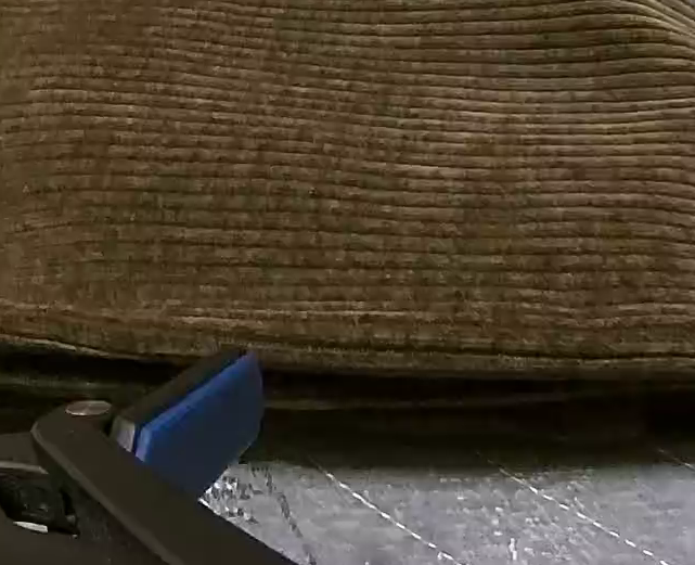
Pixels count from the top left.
- Please report the distance between the lens and the spot at (166, 229).
- 23.9 centimetres
- Tell me how far into the scene the spot at (291, 441) sits, measured from the camera.
- 25.5 centimetres
- Estimate how far from the lens the spot at (254, 273) is.
- 23.0 centimetres
